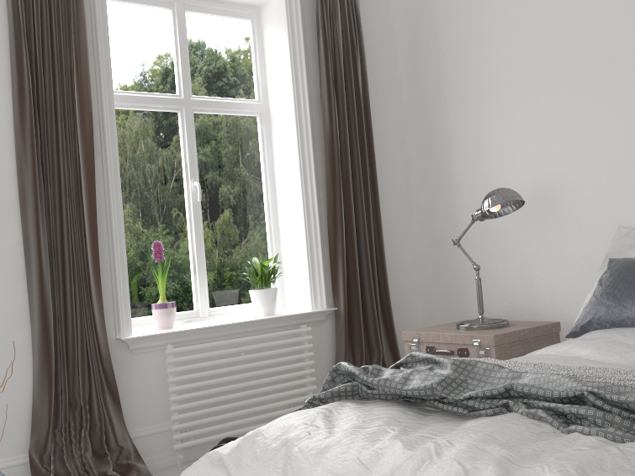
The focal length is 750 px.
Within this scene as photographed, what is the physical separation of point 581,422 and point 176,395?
2456 millimetres

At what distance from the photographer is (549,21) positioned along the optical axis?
13.0 feet

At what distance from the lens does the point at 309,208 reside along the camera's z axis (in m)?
4.50

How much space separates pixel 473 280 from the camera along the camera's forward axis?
178 inches

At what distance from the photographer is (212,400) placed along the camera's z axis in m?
3.89

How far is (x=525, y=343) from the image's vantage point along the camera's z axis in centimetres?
361

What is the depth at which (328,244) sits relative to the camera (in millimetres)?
4534

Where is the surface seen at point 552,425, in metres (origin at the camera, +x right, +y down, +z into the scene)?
(0.58, 0.46, 1.81)

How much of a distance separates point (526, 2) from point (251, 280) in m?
2.21

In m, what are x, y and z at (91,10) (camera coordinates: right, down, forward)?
(-1.13, -1.14, 3.77)

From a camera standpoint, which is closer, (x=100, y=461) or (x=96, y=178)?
(x=100, y=461)

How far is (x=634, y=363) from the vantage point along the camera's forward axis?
255 centimetres

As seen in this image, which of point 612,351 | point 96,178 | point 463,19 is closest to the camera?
point 612,351

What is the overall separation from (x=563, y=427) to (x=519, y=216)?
255 cm

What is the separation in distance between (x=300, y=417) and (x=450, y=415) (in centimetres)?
44

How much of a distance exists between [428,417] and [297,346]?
2.14 metres

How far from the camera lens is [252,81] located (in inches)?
186

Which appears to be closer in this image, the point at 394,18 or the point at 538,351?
the point at 538,351

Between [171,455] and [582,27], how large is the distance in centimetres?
305

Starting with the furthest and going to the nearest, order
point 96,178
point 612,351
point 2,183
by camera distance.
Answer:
point 96,178, point 2,183, point 612,351

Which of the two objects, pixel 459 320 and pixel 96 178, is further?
pixel 459 320

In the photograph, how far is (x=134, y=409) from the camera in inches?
148

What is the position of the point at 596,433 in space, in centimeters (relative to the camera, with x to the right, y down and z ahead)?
(63, 44, 167)
